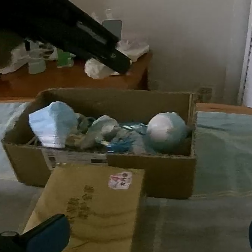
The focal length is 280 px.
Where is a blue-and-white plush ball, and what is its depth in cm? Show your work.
Location: (167, 132)
Opposite edges: (150, 146), (180, 117)
Apparent span = √((180 - 150)² + (146 - 117)²) = 42 px
Real span ≈ 4.8 cm
Distance = focal length · real span / apparent span = 280 · 4.8 / 42 = 32.0 cm
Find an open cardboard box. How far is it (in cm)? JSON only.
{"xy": [170, 174], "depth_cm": 28.9}
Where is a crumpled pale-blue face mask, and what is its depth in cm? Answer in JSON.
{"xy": [52, 123], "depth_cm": 27.7}
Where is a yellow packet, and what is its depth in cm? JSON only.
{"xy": [94, 218], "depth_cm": 21.9}
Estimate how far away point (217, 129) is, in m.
0.429
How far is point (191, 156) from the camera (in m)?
0.278
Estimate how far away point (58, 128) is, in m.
0.277
